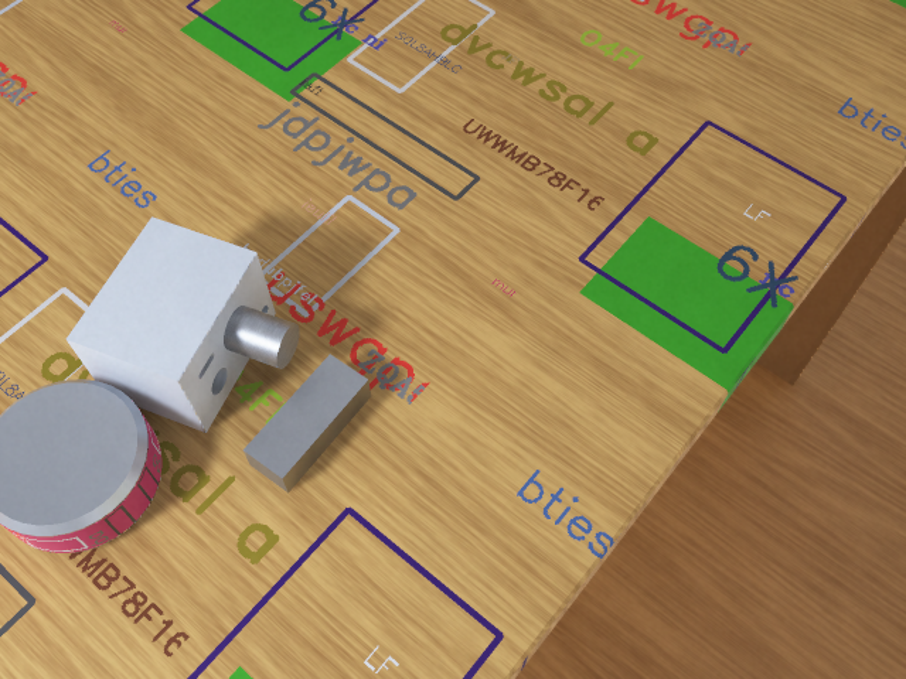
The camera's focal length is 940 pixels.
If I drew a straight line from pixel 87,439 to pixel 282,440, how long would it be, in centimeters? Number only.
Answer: 9.6
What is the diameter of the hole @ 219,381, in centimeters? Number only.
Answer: 1.6
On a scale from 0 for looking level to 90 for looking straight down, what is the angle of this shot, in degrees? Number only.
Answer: 60
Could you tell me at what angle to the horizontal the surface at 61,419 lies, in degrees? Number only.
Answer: 0
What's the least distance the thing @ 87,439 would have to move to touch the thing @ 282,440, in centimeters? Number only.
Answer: 4.5
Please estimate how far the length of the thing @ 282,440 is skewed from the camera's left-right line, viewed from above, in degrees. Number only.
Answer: 54
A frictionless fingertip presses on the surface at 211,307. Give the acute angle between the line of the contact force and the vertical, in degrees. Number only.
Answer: 1
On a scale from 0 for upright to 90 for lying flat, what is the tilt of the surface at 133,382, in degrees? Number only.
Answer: 0
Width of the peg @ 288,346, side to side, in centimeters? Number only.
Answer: 2.5
